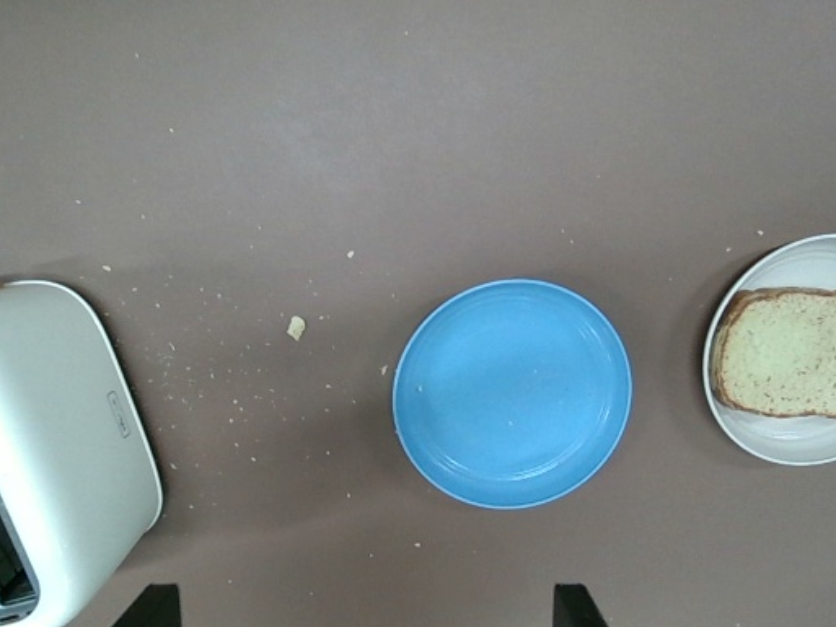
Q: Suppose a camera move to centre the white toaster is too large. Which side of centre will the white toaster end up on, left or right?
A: right
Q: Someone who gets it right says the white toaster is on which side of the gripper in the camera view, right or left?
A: left
